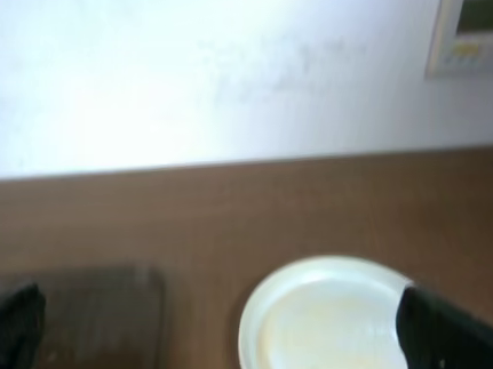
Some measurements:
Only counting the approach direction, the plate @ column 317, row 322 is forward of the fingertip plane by 18.8 cm.
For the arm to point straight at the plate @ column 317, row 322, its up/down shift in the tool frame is 21.1 cm down.
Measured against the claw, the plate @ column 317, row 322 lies right.
